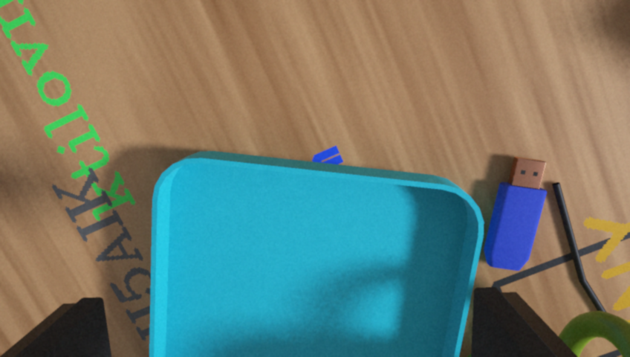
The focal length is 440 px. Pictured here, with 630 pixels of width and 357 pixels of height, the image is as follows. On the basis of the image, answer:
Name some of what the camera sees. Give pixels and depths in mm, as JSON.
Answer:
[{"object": "USB stick", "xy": [515, 216], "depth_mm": 187}]

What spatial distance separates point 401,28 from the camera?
0.588 ft

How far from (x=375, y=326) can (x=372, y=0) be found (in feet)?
0.48

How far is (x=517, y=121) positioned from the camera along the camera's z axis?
0.19 metres

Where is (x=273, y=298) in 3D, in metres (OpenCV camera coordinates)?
(-0.020, 0.057, 0.205)

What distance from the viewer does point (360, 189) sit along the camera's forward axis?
0.630 feet

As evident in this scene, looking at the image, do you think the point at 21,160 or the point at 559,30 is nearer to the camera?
the point at 559,30

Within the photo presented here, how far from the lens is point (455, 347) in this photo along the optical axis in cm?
19.2

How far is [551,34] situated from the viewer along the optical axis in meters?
0.18

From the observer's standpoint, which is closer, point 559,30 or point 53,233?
point 559,30

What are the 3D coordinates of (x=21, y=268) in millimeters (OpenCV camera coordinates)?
(-141, 43, 210)

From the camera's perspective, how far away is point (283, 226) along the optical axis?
197 millimetres

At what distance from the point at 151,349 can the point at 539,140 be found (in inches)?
7.66

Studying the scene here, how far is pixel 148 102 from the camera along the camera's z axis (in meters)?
0.19

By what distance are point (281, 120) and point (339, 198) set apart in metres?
0.04

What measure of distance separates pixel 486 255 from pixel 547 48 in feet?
0.30

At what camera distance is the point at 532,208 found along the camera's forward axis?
186 millimetres
